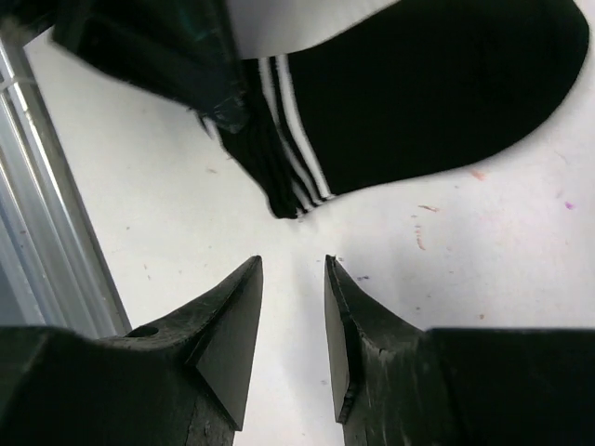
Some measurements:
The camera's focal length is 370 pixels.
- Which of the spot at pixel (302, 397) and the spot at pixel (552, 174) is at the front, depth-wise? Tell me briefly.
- Closer: the spot at pixel (552, 174)
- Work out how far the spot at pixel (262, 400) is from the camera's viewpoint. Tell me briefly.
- Somewhere near 245 mm.
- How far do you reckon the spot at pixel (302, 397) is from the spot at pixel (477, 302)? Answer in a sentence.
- I'd say 124 mm.
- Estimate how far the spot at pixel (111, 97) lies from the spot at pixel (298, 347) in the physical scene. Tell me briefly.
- Somewhere around 197 mm.
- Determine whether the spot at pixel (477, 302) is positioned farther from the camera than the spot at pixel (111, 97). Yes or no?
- No.
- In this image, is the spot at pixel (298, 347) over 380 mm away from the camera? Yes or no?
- No.
